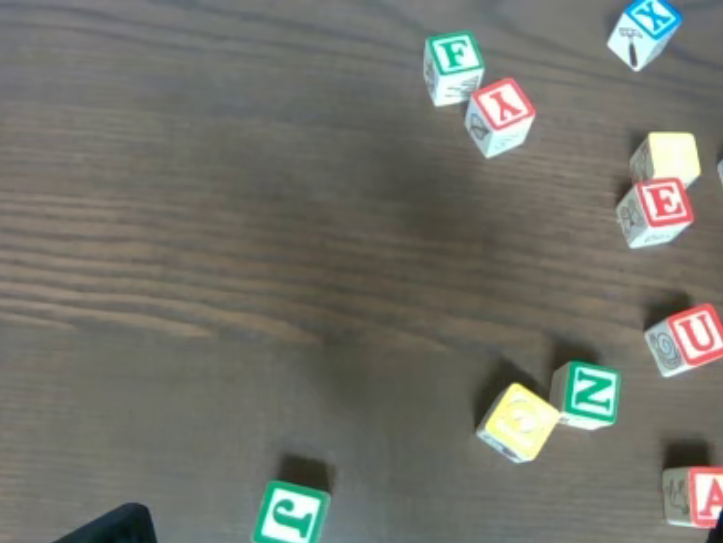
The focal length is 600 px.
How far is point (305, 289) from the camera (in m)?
0.348
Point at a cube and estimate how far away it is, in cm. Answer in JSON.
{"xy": [291, 518], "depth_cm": 28.5}
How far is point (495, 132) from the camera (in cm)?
35.6
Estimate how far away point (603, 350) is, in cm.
35.5
